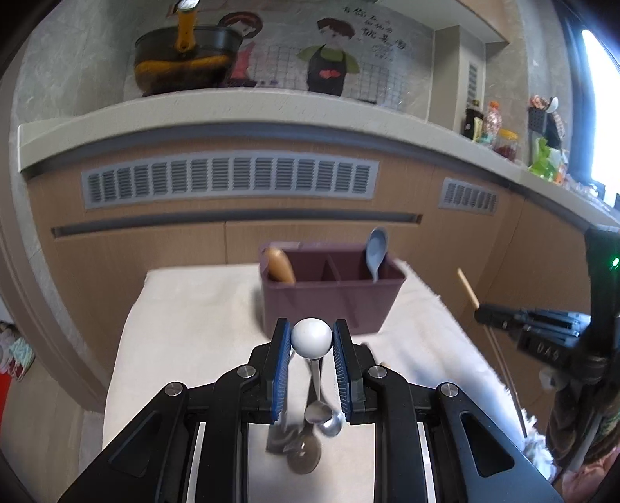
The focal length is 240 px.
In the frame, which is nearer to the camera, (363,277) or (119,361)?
(119,361)

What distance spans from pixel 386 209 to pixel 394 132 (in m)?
0.169

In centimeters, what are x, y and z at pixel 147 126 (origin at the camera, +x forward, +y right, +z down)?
(28.0, -25.7, -20.3)

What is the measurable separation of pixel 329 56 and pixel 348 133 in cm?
68.0

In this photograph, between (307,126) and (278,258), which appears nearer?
(278,258)

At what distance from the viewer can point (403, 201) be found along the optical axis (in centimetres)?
50.0

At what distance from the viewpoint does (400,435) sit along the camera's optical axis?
0.043 metres

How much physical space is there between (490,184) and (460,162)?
16.8 centimetres

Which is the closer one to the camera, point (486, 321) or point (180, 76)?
point (486, 321)

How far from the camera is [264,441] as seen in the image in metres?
0.186

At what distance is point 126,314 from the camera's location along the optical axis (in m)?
0.447

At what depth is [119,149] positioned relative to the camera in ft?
0.975

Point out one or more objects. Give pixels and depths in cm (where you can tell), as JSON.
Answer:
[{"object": "chopstick", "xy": [467, 289]}, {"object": "white cloth", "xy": [192, 310], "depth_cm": 33.9}]

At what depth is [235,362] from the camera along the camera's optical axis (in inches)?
10.70

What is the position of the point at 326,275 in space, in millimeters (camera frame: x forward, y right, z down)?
(339, 23, 34)

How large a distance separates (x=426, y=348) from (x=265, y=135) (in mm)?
431

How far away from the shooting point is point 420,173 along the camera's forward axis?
0.477 m

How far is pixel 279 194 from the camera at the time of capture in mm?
426
